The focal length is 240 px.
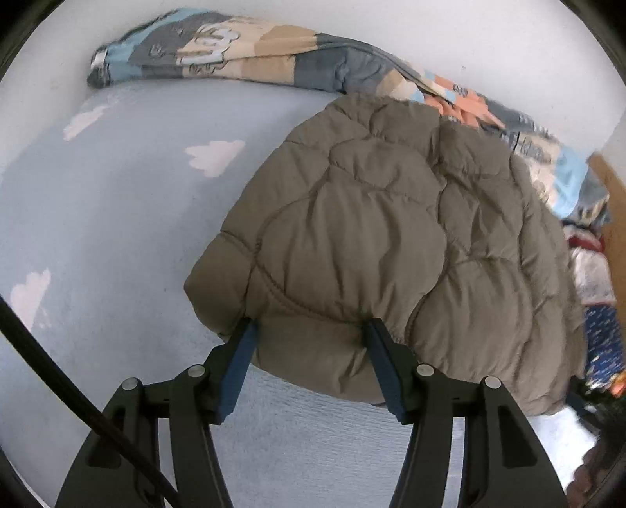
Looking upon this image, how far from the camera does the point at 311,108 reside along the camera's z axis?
382 mm

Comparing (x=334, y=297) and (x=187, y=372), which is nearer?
(x=187, y=372)

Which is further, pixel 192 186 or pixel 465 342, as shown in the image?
pixel 192 186

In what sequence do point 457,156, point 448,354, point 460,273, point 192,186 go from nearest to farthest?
1. point 448,354
2. point 460,273
3. point 457,156
4. point 192,186

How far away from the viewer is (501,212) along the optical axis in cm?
15.8

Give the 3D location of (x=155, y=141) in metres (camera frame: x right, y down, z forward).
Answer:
(-0.221, -0.171, 0.259)

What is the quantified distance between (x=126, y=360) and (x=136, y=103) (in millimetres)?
473

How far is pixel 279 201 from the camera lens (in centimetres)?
13.0

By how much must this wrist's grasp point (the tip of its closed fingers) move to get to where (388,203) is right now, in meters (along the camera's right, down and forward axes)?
(0.049, -0.072, 0.011)

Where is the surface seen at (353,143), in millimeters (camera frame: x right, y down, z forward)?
(36, -102, 187)

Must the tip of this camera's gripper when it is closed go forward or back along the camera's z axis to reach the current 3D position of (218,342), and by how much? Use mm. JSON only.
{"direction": "forward", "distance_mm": 34}

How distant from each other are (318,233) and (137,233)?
188 millimetres

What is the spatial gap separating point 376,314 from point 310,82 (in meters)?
0.494

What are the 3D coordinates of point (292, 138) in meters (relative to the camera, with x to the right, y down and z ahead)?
(-0.015, -0.102, 0.182)

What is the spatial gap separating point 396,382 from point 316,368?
0.049 meters

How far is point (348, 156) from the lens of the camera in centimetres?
17.0

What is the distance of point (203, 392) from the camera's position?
6.7 cm

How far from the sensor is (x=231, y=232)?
121mm

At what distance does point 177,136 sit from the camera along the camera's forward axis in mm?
271

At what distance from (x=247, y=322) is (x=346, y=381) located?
0.189ft

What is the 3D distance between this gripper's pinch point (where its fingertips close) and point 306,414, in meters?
0.082

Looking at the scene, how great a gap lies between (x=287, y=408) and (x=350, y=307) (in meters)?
0.101

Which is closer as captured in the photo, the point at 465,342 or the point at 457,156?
the point at 465,342

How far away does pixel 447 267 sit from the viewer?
132 millimetres

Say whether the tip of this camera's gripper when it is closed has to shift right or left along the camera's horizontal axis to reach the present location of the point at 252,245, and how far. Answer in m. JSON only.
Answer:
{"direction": "left", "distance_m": 0.028}

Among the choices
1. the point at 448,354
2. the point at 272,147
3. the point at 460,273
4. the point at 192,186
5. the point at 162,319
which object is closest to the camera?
the point at 448,354

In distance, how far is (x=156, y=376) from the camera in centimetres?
13.9
